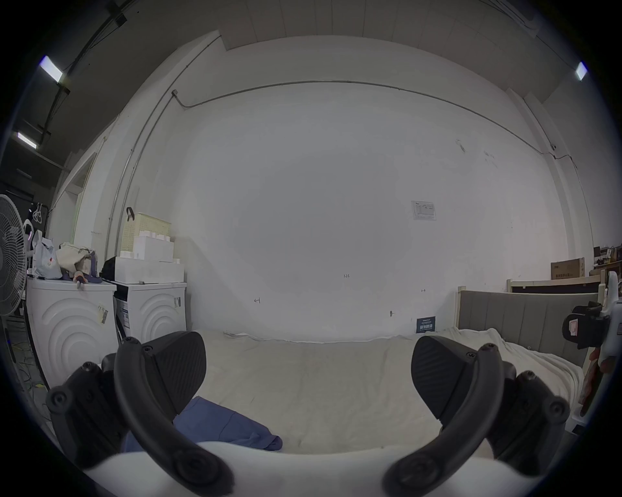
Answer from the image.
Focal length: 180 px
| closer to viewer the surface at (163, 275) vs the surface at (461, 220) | The surface at (163, 275). |
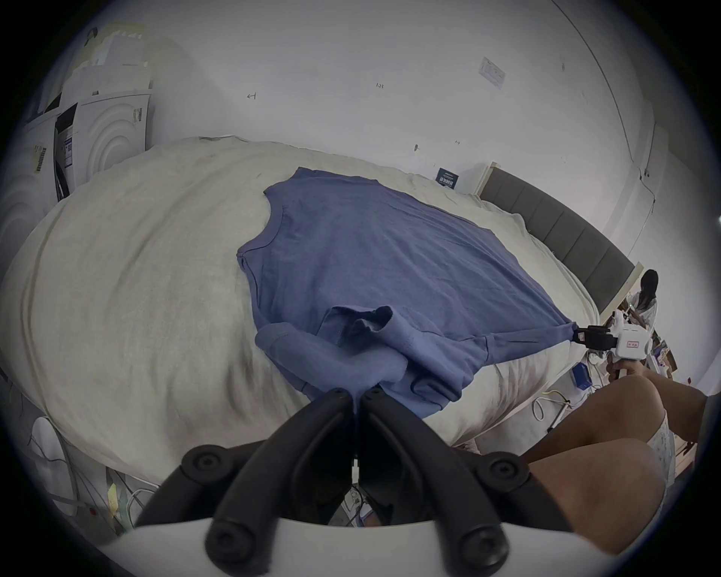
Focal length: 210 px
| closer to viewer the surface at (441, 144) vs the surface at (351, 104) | The surface at (351, 104). |
